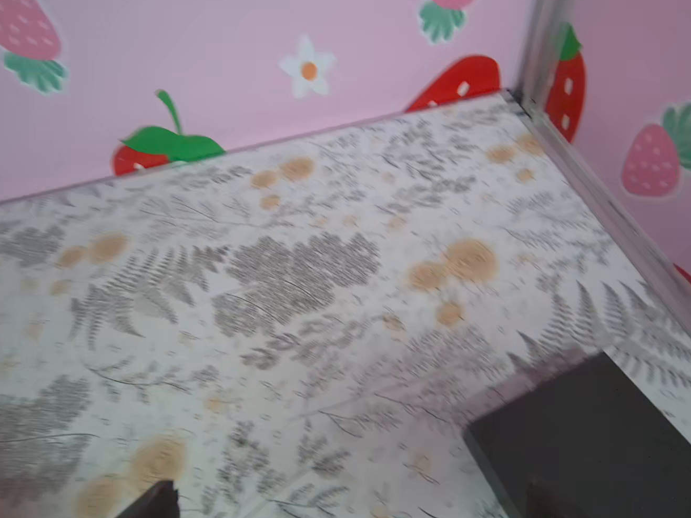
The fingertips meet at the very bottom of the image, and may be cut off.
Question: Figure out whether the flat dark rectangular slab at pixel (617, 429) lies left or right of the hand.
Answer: right

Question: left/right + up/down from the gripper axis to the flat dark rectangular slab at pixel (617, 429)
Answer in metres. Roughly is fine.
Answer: 0.15 m to the right, then 0.06 m down

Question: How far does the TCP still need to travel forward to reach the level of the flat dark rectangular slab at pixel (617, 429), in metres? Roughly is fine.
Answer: 0.08 m

